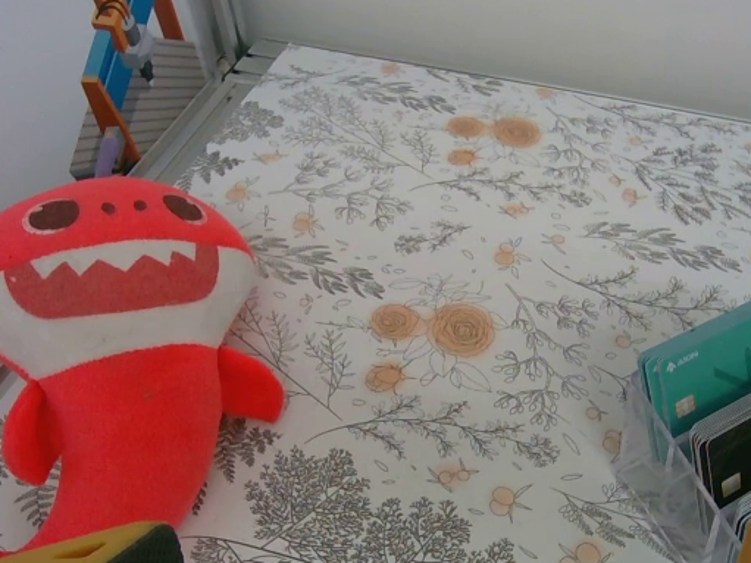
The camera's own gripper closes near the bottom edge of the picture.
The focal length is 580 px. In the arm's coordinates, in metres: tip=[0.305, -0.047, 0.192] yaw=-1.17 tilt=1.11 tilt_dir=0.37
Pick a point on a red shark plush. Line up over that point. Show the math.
Red shark plush: pixel (118, 281)
Where the gripper would land: below the image
Gap right in the image ≈ -0.142 m
Gap up in the image ≈ 0.143 m
Image right, in the arm's axes = (cos(yaw), sin(yaw)) = (cos(-1.17), sin(-1.17)) = (0.390, -0.921)
Image up, in the arm's axes = (-sin(yaw), cos(yaw)) = (0.921, 0.390)
Move = gap right · image right + gap up · image up = -0.142 · (0.390, -0.921) + 0.143 · (0.921, 0.390) = (0.076, 0.187) m
New position = tip + move = (0.305, -0.047) + (0.076, 0.187) = (0.381, 0.140) m
Length of the move = √(0.076² + 0.187²) = 0.202 m
Lined up before the move (within 0.02 m)? 0.202 ≥ 0.02, so no
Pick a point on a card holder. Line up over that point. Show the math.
Card holder: pixel (695, 529)
Where the gripper would land: below the image
Gap right in the image ≈ 0.115 m
Gap up in the image ≈ 0.058 m
Image right, in the arm's axes = (cos(yaw), sin(yaw)) = (cos(-1.17), sin(-1.17)) = (0.390, -0.921)
Image up, in the arm's axes = (-sin(yaw), cos(yaw)) = (0.921, 0.390)
Move = gap right · image right + gap up · image up = 0.115 · (0.390, -0.921) + 0.058 · (0.921, 0.390) = (0.098, -0.083) m
New position = tip + move = (0.305, -0.047) + (0.098, -0.083) = (0.403, -0.130) m
Length of the move = √(0.098² + (-0.083)²) = 0.128 m
Lined up before the move (within 0.02 m)? 0.128 ≥ 0.02, so no
